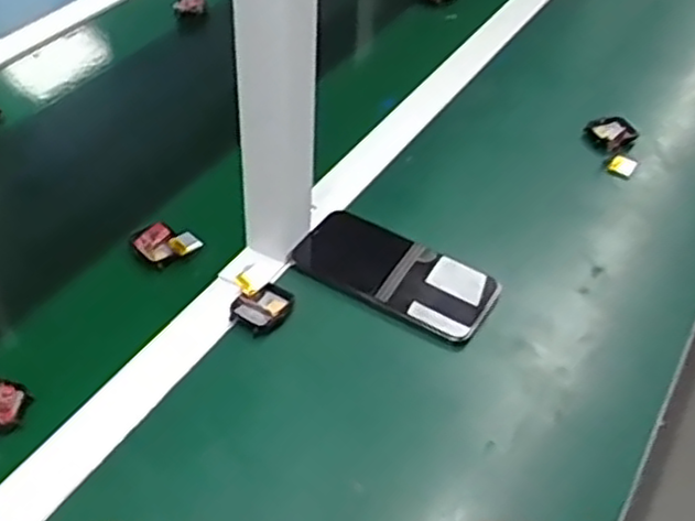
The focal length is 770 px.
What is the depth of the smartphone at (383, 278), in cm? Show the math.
Opposite edges: (306, 235), (486, 318)
Real span across the view ≈ 15.9 cm
Apparent span = sqrt((486 - 306)^2 + (318 - 235)^2) = 198 px
Distance = focal length * real span / apparent span = 770 * 15.9 / 198 = 61.8 cm
